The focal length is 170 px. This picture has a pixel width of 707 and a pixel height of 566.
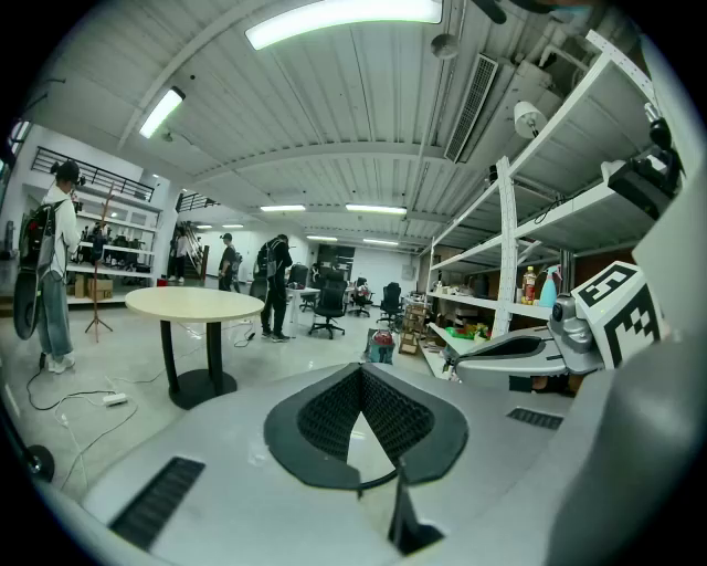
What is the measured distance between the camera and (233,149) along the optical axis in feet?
6.37

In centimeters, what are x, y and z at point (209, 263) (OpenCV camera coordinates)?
(-542.5, -70.1, 491.4)

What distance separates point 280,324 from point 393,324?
2548 mm

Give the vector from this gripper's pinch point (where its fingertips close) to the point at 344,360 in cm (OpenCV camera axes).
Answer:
(-18.8, 92.5, 187.7)

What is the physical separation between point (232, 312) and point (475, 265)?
2365 mm

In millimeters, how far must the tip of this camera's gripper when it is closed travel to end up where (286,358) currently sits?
2015

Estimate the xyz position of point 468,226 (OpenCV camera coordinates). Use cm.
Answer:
(129.8, -67.0, 171.7)

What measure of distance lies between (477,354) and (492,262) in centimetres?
192.9

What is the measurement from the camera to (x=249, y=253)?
4.98 metres

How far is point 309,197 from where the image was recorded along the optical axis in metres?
3.70

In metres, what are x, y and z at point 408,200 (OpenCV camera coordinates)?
(1.056, -1.754, 3.294)

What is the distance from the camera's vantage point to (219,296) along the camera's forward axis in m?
1.06

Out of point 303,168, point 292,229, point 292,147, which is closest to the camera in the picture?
point 292,147

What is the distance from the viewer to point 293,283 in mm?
2492

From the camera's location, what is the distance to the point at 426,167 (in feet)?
7.13

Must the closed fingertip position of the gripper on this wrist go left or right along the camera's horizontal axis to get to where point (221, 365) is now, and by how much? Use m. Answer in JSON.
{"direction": "left", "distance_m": 0.958}

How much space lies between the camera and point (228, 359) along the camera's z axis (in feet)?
4.53

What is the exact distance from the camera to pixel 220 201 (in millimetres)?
3427

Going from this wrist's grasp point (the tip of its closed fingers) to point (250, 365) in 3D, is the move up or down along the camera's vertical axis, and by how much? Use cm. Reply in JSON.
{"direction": "down", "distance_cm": 77.7}

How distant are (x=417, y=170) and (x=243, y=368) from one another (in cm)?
319.4

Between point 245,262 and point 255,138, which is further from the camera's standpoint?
point 245,262

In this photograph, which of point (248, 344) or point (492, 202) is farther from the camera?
point (248, 344)

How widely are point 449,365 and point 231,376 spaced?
6.843 feet

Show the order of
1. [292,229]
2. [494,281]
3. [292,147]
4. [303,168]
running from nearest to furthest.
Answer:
[494,281]
[292,147]
[303,168]
[292,229]

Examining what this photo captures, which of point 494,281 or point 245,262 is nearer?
point 494,281

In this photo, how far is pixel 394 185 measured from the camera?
2829 millimetres

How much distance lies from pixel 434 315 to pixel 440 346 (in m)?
0.49
